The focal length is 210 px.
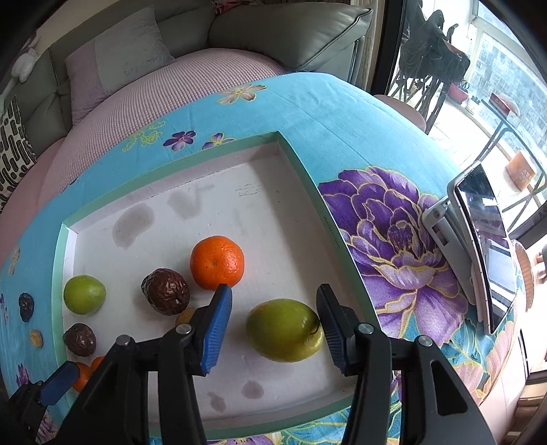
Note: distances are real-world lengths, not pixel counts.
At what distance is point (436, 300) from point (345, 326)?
0.129 meters

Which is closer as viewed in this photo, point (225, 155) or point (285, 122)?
point (225, 155)

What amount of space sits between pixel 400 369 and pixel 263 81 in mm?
430

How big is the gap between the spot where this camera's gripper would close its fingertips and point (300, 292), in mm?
31

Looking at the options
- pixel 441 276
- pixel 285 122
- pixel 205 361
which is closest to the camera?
pixel 205 361

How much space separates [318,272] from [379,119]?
238 mm

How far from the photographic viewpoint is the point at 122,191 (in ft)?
0.597

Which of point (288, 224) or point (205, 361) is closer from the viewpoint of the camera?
point (205, 361)

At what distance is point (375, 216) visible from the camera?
17.3 centimetres

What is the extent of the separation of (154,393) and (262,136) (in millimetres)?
257

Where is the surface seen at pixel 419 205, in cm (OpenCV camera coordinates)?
(15.3, -3.1, 17.8)

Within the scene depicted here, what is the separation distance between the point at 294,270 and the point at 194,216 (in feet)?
0.344

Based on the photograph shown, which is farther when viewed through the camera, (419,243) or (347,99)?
(347,99)

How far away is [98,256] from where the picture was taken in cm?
17.5

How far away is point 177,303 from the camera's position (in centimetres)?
12.8

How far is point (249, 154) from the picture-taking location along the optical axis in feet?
0.671

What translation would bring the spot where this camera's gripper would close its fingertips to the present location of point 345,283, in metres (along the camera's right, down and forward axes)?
(0.054, 0.000, 0.020)

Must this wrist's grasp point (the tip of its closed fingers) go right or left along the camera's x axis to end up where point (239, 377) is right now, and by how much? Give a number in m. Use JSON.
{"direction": "left", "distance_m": 0.025}

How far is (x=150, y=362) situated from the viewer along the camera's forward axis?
0.062m

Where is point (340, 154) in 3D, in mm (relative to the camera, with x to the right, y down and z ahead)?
(73, -87, 206)

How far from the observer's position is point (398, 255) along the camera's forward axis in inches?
6.28

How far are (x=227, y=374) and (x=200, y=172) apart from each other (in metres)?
0.189

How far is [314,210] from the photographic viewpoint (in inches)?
6.64

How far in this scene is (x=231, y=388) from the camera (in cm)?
12.3

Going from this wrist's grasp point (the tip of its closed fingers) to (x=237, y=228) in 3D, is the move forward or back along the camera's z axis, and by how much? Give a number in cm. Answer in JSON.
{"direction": "forward", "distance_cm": 4.9}

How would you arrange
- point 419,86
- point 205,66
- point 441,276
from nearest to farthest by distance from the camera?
point 441,276 < point 205,66 < point 419,86

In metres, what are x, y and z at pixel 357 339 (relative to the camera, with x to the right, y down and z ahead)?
(0.035, 0.043, 0.074)
